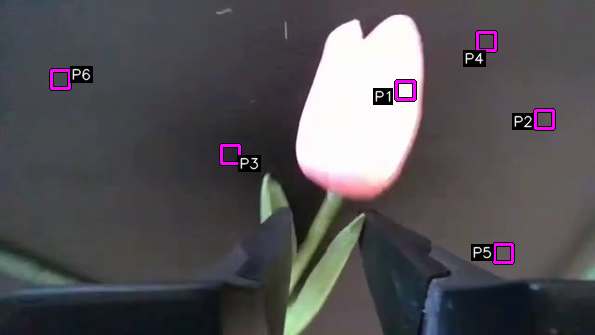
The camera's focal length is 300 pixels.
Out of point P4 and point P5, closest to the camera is point P4.
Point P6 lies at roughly 93mm from the camera.
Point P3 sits 104mm from the camera.
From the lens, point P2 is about 100mm away.
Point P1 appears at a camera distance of 83mm.
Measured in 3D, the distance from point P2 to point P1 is 56mm.
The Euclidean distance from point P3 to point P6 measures 57mm.
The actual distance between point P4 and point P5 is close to 84mm.
